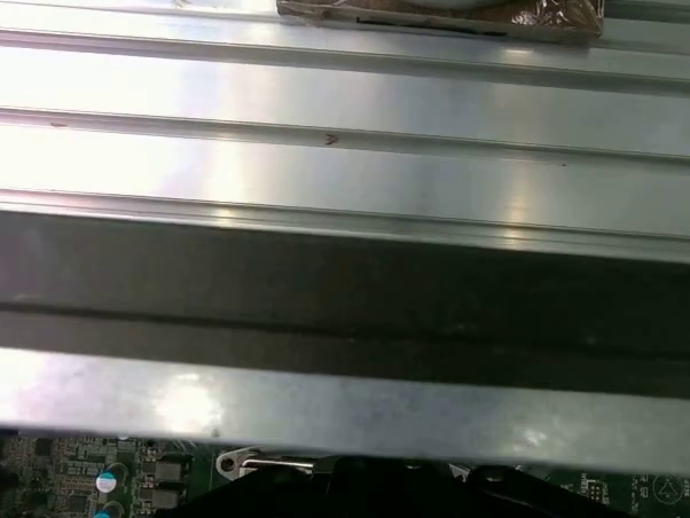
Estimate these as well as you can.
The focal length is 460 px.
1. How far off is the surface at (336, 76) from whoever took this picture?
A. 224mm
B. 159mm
A
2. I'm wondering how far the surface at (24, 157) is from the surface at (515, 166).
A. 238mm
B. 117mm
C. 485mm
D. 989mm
A
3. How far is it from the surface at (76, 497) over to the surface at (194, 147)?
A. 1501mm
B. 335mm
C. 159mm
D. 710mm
C
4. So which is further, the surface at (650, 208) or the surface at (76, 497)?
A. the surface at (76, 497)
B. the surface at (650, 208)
B
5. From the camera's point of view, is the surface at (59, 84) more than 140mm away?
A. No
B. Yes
B
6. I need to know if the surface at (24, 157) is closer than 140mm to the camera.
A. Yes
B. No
B
